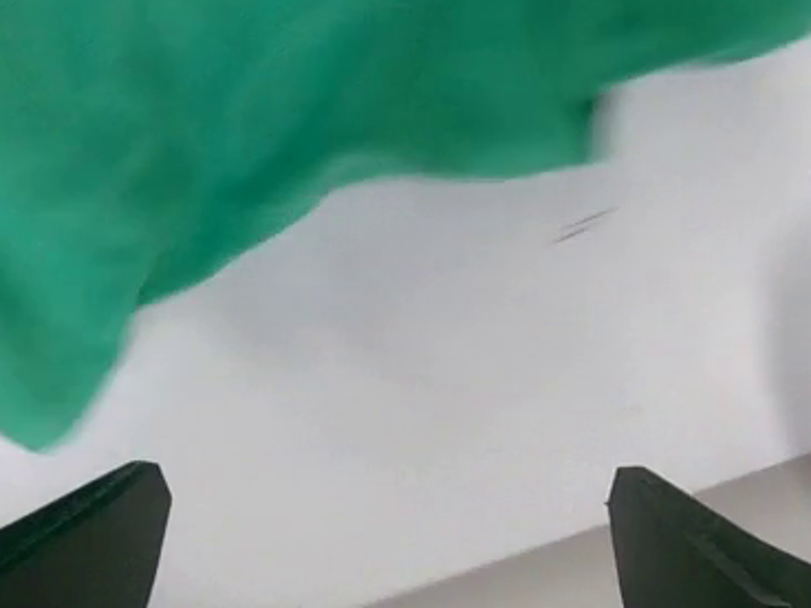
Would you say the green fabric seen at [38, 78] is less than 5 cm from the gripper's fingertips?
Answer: no
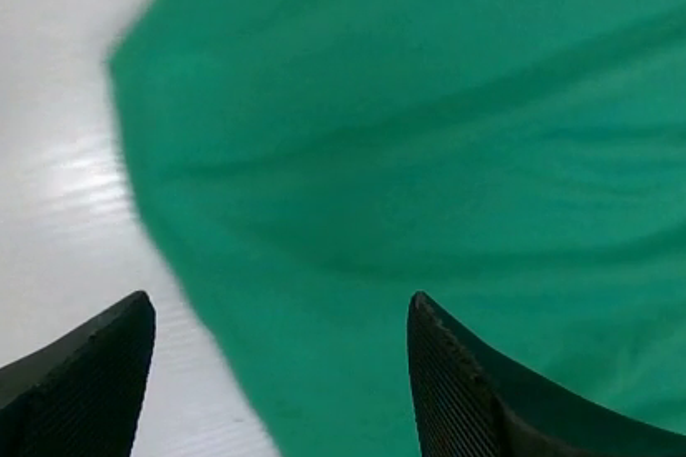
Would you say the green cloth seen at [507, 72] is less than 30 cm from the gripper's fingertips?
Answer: yes
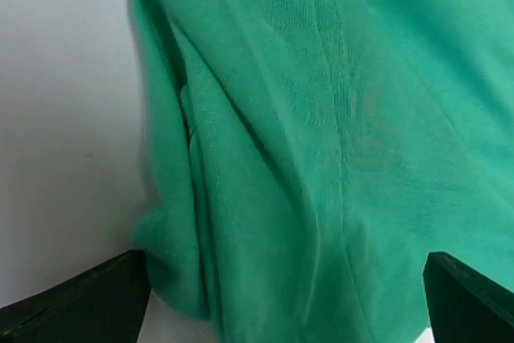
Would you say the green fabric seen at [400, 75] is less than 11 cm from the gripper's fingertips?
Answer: yes
